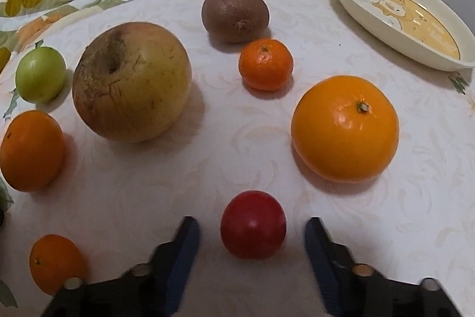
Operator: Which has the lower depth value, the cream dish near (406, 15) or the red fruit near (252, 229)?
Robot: The red fruit, it seems.
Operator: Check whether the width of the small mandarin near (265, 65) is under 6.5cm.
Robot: yep
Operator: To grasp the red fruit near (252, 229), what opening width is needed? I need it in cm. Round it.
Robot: I'd estimate 3cm.
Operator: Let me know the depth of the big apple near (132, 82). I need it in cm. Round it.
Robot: It's 10cm away.
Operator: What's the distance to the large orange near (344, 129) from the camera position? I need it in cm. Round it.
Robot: Around 10cm.
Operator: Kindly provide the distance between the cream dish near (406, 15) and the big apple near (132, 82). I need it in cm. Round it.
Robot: Roughly 31cm.
